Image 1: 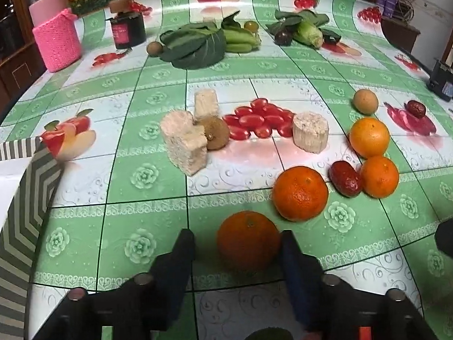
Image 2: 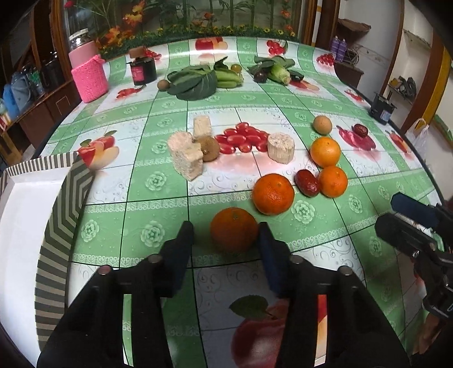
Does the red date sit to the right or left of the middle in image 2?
right

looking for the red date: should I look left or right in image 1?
right

